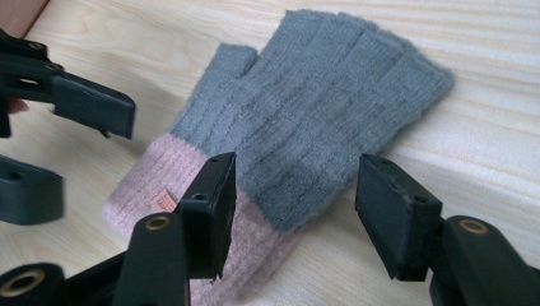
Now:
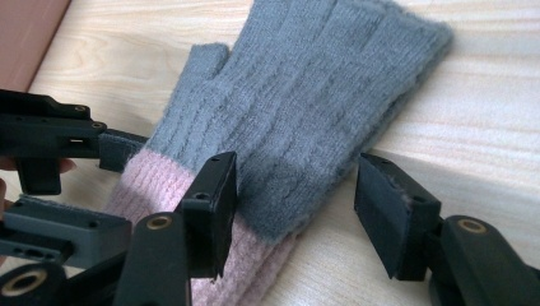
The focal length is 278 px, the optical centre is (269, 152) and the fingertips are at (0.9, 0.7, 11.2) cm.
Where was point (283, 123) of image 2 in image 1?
[303, 131]
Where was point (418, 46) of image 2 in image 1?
[427, 86]
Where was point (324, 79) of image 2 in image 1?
[344, 99]
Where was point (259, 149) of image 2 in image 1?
[278, 150]
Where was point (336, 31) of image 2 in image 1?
[360, 59]
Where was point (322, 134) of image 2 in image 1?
[339, 146]
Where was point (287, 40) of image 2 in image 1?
[314, 57]
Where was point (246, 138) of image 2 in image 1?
[268, 137]
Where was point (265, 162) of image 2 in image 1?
[283, 162]
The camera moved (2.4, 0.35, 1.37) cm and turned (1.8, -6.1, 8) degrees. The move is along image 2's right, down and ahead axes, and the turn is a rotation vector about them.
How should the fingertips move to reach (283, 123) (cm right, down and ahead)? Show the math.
Same point in image 1: (303, 131)
Lens distortion: small
Without the rotation = (303, 131) rotated by (-1.8, 6.1, -8) degrees = (331, 133)
Shift in x = 331 - 283 = 48 px
Pixels from centre = 331 - 269 = 62 px
Depth = (focal length * move right - pixels from centre * move ahead) / shift = (278 * 2.4 - 62 * 1.37) / 48 = (667.2 - 84.94) / 48 = 582.26 / 48 = 12.1 cm
Right of the camera = (x - centre x) * depth / focal length = (283 - 269) * 12.1 / 278 = 0.6 cm
Down from the camera = (y - centre y) * depth / focal length = (123 - 152) * 12.1 / 278 = -1.3 cm
Offset = (right, down, depth) - fingertips = (0.6, -1.3, 12.1) - (0.9, 0.7, 11.2) = (-0.3, -2.0, 0.9) cm
Is that point where the fingertips would close? maybe
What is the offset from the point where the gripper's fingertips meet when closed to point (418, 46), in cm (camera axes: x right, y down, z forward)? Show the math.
Same point in image 1: (427, 86)
Lens distortion: small
Without the rotation = (427, 86) rotated by (-1.8, 6.1, -8) degrees = (456, 66)
Shift in x = 456 - 418 = 38 px
Pixels from centre = 456 - 269 = 187 px
Depth = (focal length * move right - pixels from centre * move ahead) / shift = (278 * 2.4 - 187 * 1.37) / 38 = (667.2 - 256.19) / 38 = 411.01 / 38 = 10.8 cm
Right of the camera = (x - centre x) * depth / focal length = (418 - 269) * 10.8 / 278 = 5.8 cm
Down from the camera = (y - centre y) * depth / focal length = (46 - 152) * 10.8 / 278 = -4.1 cm
Offset = (right, down, depth) - fingertips = (5.8, -4.1, 10.8) - (0.9, 0.7, 11.2) = (4.9, -4.8, -0.4) cm
Is that point where the fingertips would close? no
